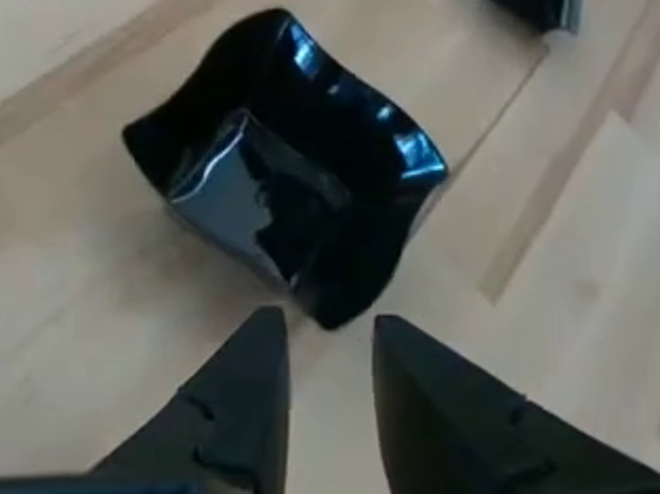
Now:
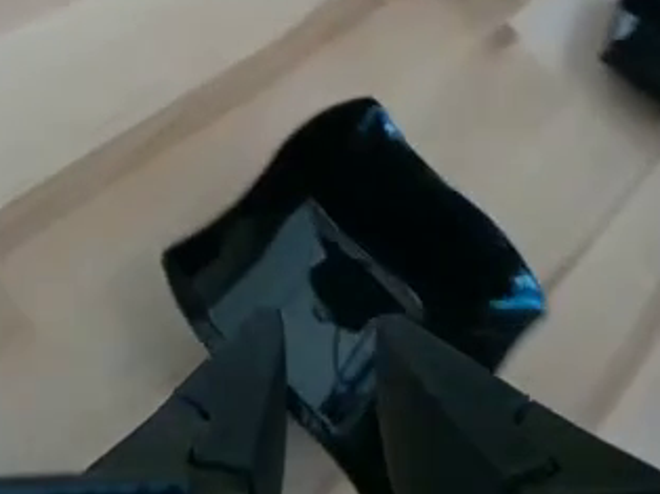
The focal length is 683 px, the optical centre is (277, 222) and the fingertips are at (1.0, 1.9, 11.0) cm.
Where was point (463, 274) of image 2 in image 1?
[375, 153]
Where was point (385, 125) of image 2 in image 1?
[299, 32]
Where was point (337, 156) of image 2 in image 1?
[260, 64]
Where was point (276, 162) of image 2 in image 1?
[209, 56]
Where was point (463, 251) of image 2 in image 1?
[374, 133]
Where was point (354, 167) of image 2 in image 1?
[274, 73]
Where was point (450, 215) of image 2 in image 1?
[361, 104]
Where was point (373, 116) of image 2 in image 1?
[287, 26]
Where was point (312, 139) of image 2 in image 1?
[237, 42]
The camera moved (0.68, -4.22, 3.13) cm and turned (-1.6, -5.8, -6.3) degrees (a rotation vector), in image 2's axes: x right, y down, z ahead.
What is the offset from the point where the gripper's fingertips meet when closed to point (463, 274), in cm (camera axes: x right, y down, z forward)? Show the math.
Same point in image 1: (375, 153)
Lens distortion: small
Without the rotation = (375, 153) rotated by (1.6, 5.8, 6.3) degrees = (455, 147)
Parallax in y = 147 - 274 = -127 px
Pixels from centre = 147 - 222 = -75 px
Depth = (focal length · move down - pixels from centre · move ahead) / parallax = (683 · (-4.22) - (-75) · 3.13) / (-127) = (-2882.26 - (-234.75)) / (-127) = -2647.51 / (-127) = 20.8 cm
Right of the camera = (x - centre x) · depth / focal length = (463 - 277) · 20.8 / 683 = 5.7 cm
Down from the camera = (y - centre y) · depth / focal length = (274 - 222) · 20.8 / 683 = 1.6 cm
Offset = (right, down, depth) - fingertips = (5.7, 1.6, 20.8) - (1.0, 1.9, 11.0) = (4.7, -0.3, 9.8) cm
Between the fingers? no
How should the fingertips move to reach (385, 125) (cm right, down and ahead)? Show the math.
Same point in image 1: (299, 32)
Lens distortion: small
Without the rotation = (299, 32) rotated by (1.6, 5.8, 6.3) degrees = (391, 17)
Parallax in y = 17 - 125 = -108 px
Pixels from centre = 17 - 222 = -205 px
Depth = (focal length · move down - pixels from centre · move ahead) / parallax = (683 · (-4.22) - (-205) · 3.13) / (-108) = (-2882.26 - (-641.65)) / (-108) = -2240.61 / (-108) = 20.7 cm
Right of the camera = (x - centre x) · depth / focal length = (385 - 277) · 20.7 / 683 = 3.3 cm
Down from the camera = (y - centre y) · depth / focal length = (125 - 222) · 20.7 / 683 = -2.9 cm
Offset = (right, down, depth) - fingertips = (3.3, -2.9, 20.7) - (1.0, 1.9, 11.0) = (2.3, -4.8, 9.7) cm
Between the fingers? no
